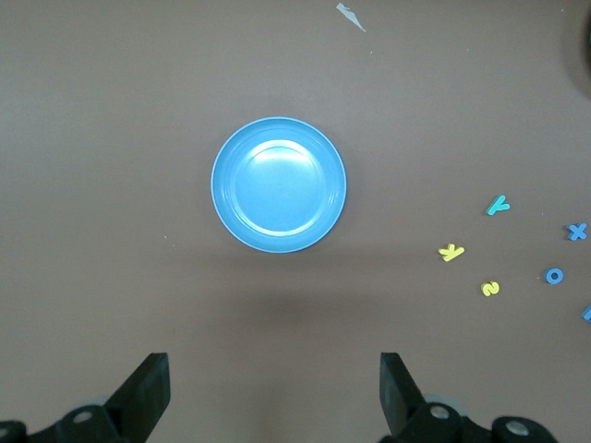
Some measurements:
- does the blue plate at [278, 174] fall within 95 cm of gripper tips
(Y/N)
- Y.
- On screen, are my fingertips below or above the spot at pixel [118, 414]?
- Above.
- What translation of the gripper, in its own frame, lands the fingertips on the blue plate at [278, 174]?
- Left by 2.0 cm, up by 10.5 cm and forward by 38.2 cm.
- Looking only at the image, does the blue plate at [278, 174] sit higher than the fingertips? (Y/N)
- Y.
